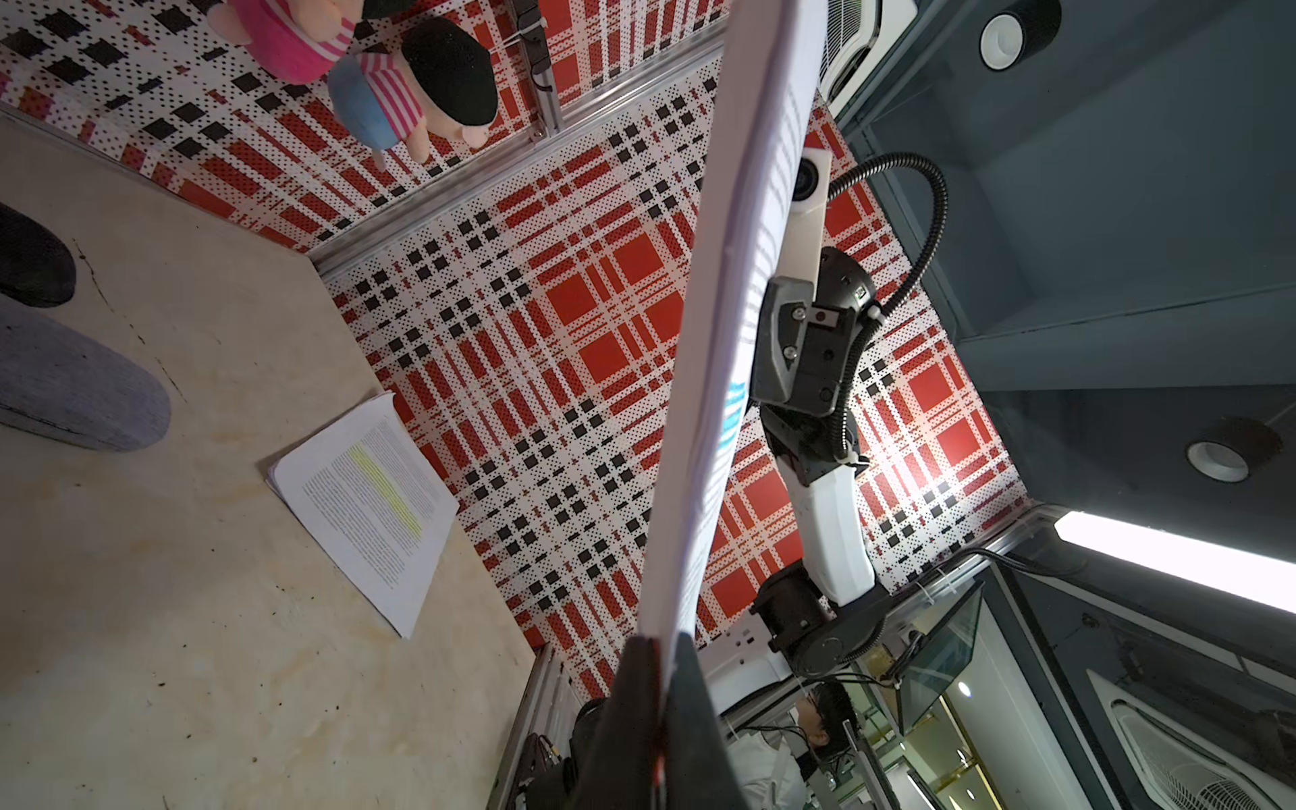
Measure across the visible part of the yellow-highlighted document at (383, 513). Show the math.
Actual size ≈ 22.0 cm
Opposite edges: (323, 427), (431, 582)
Size in the image = √((431 - 323)² + (582 - 427)²) = 189 px
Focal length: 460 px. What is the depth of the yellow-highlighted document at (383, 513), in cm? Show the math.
Distance from the camera = focal length · actual size / size in the image = 460 · 22.0 / 189 = 53.5 cm
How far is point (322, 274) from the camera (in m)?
0.788
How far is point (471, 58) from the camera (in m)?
0.517
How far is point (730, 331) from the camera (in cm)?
6.7
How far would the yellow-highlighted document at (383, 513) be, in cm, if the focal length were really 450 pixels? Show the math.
Distance from the camera = focal length · actual size / size in the image = 450 · 22.0 / 189 = 52.4 cm
